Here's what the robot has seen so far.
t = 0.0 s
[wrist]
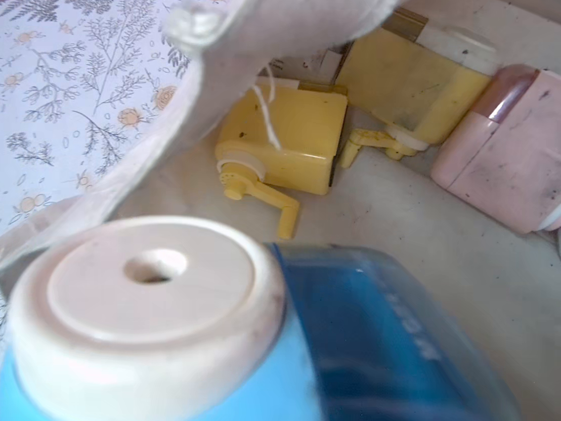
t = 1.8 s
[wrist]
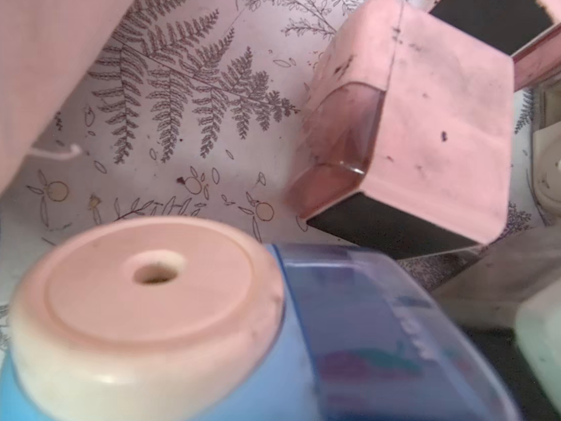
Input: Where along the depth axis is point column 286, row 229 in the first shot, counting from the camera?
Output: roughly 23.9 centimetres
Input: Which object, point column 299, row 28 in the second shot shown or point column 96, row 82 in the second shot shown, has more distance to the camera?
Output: point column 299, row 28 in the second shot shown
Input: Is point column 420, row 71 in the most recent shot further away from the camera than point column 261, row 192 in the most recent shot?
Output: nope
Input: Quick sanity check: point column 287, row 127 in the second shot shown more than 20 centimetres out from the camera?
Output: nope
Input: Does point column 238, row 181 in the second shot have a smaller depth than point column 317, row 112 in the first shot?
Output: yep
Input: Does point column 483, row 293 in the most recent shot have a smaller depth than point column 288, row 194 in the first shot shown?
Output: yep
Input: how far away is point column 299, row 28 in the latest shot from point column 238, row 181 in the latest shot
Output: roughly 9.0 centimetres
